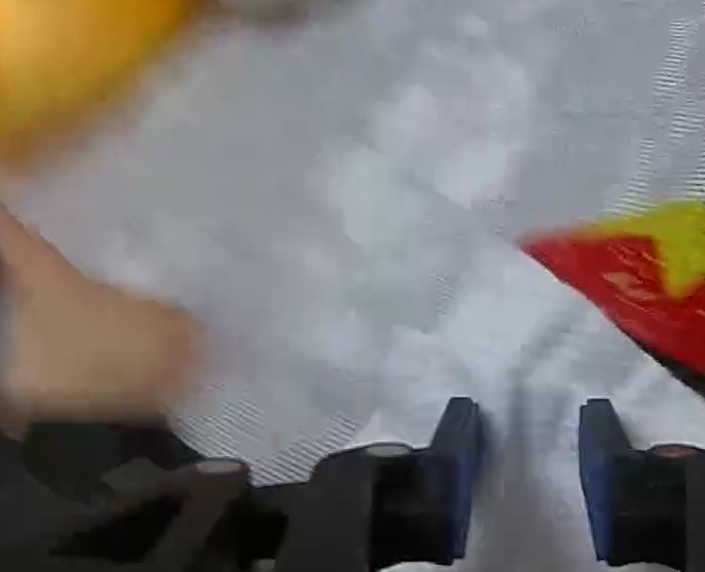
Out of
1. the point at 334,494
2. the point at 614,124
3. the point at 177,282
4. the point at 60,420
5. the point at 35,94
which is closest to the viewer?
the point at 334,494

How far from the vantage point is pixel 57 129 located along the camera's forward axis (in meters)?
0.802

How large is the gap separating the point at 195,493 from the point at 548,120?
267 millimetres

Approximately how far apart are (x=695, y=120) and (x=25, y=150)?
76.7cm

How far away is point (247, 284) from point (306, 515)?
0.313 meters

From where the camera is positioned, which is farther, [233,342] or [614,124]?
[233,342]

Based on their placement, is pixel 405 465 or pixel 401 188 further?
pixel 401 188

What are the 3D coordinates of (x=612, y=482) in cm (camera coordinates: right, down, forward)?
(3.2, 2.6, 9.3)

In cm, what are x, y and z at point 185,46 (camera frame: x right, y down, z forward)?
(-16.2, -21.8, 68.8)

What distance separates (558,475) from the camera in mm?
143

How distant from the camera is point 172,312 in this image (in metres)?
0.401

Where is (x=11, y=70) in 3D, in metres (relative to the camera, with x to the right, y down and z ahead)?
(-0.333, -0.193, 0.667)

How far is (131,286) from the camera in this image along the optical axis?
47.7 cm

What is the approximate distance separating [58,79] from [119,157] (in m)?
0.130

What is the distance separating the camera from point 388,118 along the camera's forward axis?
1.287 feet

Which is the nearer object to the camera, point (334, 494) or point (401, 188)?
point (334, 494)

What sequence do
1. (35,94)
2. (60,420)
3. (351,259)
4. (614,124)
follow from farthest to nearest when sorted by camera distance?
(35,94), (351,259), (614,124), (60,420)

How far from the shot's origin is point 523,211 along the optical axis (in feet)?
0.964

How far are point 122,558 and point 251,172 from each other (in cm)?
39.3

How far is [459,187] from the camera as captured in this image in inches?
12.83

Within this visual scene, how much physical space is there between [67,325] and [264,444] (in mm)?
133

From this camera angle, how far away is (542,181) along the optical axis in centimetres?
29.6

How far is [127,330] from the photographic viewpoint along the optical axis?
1.257 feet
